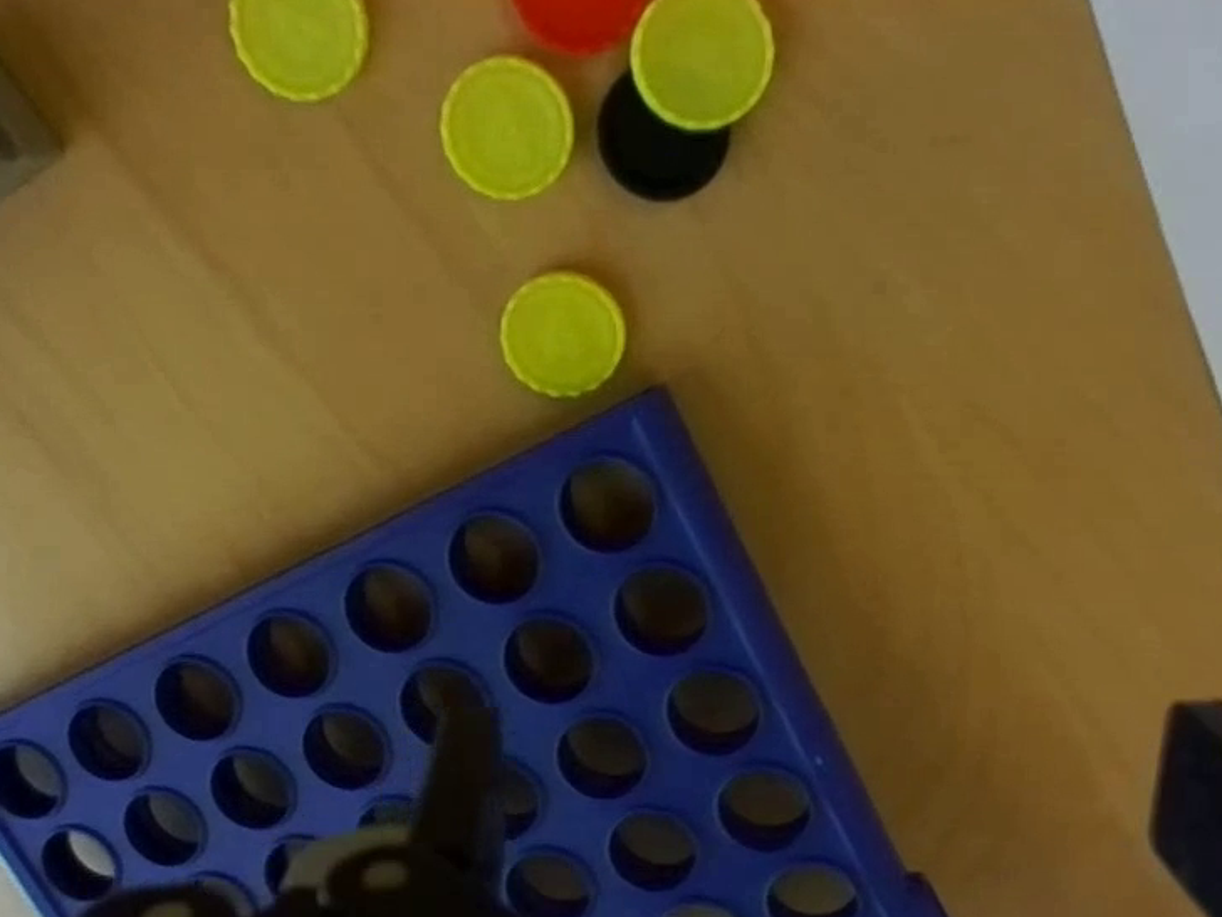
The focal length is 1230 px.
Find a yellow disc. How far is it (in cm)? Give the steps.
Pixel: (561, 333)
Edge pixels: (499, 335), (626, 335)
Span in the image = 626 - 499 = 127 px
Actual span ≈ 3.3 cm
Distance = focal length · actual span / span in the image = 1230 · 3.3 / 127 = 32.0 cm
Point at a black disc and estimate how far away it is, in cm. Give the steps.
Pixel: (652, 153)
Edge pixels: (597, 114), (710, 180)
Span in the image = √((710 - 597)² + (180 - 114)²) = 131 px
Actual span ≈ 3.1 cm
Distance = focal length · actual span / span in the image = 1230 · 3.1 / 131 = 29.1 cm
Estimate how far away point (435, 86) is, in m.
0.30
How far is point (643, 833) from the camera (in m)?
0.37
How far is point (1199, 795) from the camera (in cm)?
15.1
